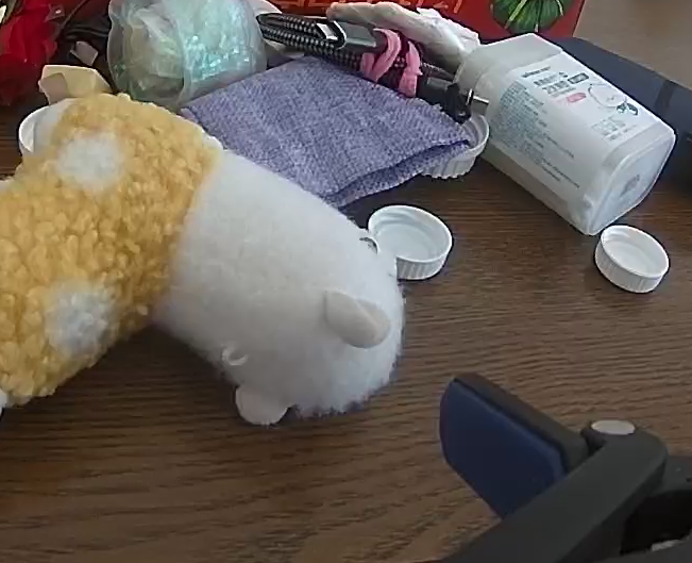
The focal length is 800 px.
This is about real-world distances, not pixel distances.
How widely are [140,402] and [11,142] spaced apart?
0.137 meters

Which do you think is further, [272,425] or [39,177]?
[272,425]

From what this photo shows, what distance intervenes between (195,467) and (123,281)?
5.2cm

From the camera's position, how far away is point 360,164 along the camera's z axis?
0.896 ft

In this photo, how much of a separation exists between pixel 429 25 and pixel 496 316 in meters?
0.120

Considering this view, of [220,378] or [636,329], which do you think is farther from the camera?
[636,329]

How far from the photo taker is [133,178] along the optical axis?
0.198 meters

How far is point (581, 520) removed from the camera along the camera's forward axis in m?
0.080

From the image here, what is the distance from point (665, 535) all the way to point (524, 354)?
0.554 ft

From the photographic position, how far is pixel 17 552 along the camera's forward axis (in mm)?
171

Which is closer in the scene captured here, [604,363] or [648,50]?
[604,363]

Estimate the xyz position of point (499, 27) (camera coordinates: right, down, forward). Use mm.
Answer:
(92, -142, 436)

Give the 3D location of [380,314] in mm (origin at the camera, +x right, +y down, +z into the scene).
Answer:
(9, 8, 199)

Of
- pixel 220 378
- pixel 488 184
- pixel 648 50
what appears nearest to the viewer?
pixel 220 378

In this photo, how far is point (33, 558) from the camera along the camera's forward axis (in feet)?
0.562

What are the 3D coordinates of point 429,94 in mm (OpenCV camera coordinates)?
(34, -72, 306)

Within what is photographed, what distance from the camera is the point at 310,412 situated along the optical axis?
21.0 centimetres

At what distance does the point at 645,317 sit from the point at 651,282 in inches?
0.61

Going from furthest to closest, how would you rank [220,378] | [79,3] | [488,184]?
[79,3] > [488,184] > [220,378]

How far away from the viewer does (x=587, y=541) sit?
0.078 metres

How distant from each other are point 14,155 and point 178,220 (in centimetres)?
12.0

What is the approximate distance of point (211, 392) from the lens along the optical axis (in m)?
0.221

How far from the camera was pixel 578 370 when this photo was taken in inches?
10.15
